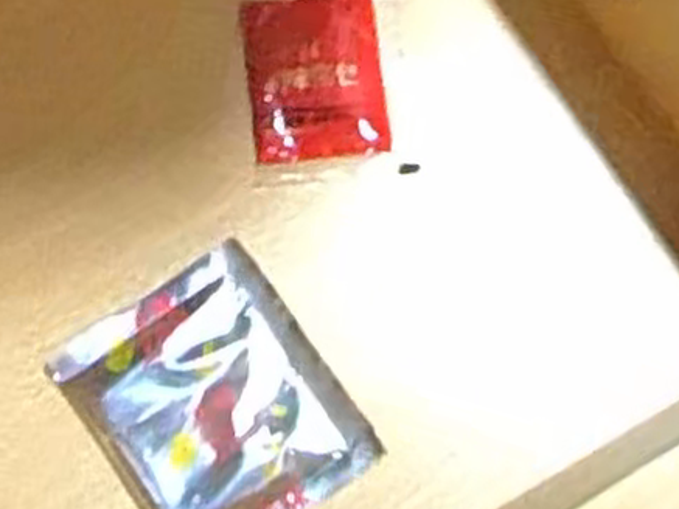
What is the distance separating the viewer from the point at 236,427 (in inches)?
15.12

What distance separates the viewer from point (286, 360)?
387mm

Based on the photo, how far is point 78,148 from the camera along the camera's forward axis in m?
0.404

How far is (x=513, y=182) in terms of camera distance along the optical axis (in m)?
0.445

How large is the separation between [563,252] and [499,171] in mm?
39

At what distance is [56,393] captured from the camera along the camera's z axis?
1.261ft

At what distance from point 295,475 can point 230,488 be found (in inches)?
0.87

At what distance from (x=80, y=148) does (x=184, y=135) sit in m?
0.039

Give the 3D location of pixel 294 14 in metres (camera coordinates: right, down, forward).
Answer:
(-0.017, -0.090, 0.415)

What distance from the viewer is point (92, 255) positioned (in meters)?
0.396

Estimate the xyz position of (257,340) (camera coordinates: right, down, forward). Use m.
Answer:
(-0.029, 0.029, 0.390)

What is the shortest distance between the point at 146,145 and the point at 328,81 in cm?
7.0

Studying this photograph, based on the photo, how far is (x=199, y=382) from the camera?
382 mm

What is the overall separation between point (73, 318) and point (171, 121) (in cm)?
8.1

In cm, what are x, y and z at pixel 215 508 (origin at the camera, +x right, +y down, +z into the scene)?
(-4.2, 8.3, 37.6)

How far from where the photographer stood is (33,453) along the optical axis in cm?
38.1

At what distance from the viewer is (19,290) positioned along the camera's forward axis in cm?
39.1

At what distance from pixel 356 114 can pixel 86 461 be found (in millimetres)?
155
